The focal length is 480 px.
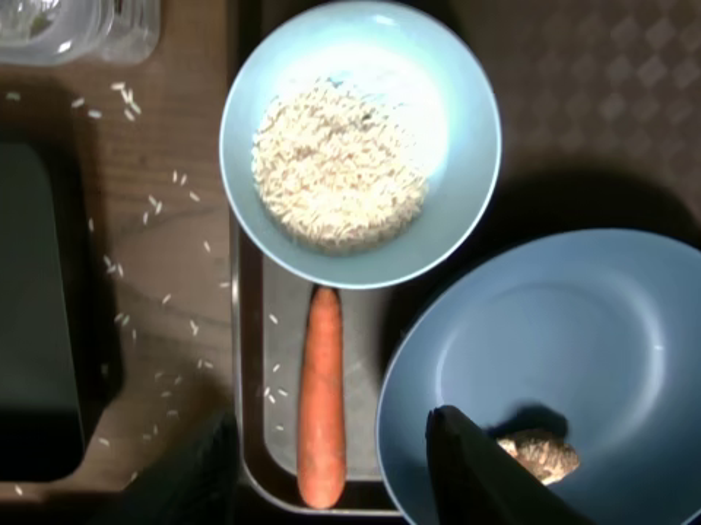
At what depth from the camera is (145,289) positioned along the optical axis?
263mm

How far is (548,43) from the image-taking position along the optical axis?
23.6 centimetres

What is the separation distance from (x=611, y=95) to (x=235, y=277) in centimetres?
21.8

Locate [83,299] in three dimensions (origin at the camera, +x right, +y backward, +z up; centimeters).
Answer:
(-14.1, -24.4, -2.0)

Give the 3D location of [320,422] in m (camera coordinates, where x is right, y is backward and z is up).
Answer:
(-0.017, -0.264, -0.089)

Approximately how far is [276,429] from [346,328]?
0.080 m

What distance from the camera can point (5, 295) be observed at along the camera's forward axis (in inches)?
10.13

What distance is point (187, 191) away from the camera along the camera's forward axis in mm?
249

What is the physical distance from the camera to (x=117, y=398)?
0.282 meters

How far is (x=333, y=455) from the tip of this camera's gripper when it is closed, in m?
0.190

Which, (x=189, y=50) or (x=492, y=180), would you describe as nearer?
(x=492, y=180)

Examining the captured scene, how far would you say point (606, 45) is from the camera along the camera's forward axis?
23.7 cm

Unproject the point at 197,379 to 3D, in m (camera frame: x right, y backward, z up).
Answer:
(-0.092, -0.281, -0.071)

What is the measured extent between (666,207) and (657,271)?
0.148ft

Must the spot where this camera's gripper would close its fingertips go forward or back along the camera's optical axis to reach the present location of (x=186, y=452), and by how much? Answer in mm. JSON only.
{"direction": "back", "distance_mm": 25}

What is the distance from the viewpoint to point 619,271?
25.2 cm

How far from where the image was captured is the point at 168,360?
27.7 centimetres

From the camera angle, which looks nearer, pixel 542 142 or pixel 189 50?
pixel 189 50

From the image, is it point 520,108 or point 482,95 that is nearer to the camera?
point 482,95

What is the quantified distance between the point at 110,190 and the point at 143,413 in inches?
5.39

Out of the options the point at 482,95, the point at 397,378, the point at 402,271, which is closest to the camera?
the point at 482,95

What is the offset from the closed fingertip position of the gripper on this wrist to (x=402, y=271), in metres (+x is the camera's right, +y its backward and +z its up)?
(0.028, -0.125, 0.029)

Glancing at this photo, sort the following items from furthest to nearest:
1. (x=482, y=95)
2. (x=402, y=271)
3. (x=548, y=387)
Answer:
(x=548, y=387) → (x=402, y=271) → (x=482, y=95)

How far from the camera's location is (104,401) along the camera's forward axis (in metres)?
0.274

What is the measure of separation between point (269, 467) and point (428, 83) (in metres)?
0.242

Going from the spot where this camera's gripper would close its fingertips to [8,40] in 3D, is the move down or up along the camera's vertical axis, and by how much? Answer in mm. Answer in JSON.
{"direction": "up", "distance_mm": 104}

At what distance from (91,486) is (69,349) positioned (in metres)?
0.132
